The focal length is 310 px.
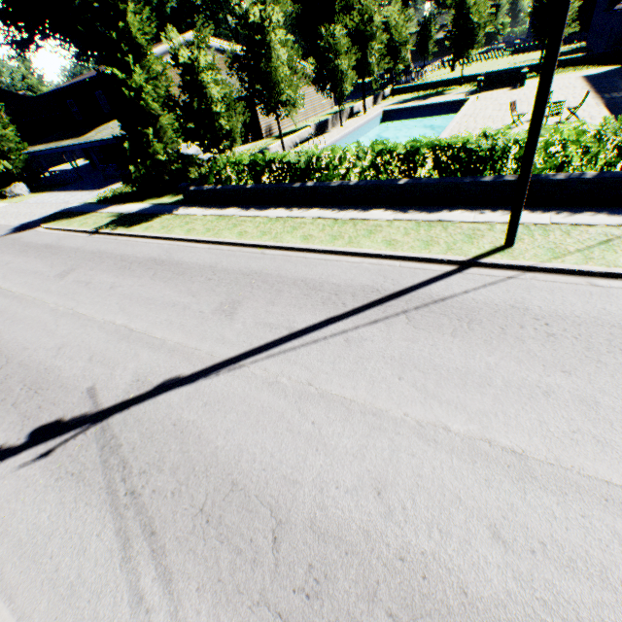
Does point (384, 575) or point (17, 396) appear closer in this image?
point (384, 575)

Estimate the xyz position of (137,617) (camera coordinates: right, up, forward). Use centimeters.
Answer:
(-185, -326, 331)

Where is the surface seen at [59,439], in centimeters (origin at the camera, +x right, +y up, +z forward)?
(-435, -223, 538)

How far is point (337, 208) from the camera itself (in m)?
11.3

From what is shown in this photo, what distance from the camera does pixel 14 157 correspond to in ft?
96.7

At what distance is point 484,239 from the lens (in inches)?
307

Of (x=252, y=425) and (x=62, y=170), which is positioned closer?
(x=252, y=425)

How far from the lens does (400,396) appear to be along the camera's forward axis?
15.8ft

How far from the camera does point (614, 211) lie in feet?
25.3

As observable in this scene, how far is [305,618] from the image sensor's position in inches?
121

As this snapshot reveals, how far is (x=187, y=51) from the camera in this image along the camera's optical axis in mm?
11977

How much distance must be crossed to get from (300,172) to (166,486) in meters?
11.5

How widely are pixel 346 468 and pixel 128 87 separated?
806 inches

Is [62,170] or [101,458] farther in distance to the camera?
[62,170]

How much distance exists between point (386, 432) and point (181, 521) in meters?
2.92

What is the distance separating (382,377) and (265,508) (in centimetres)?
256

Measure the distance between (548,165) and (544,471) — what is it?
28.1 feet

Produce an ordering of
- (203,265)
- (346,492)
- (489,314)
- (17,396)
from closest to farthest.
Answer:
1. (346,492)
2. (489,314)
3. (17,396)
4. (203,265)

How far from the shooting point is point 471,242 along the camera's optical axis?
7.79 m

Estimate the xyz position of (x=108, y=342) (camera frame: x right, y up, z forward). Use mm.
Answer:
(-4831, -753, 7414)

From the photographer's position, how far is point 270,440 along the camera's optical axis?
182 inches

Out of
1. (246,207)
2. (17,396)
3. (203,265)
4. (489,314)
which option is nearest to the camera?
(489,314)

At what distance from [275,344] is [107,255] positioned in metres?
9.74
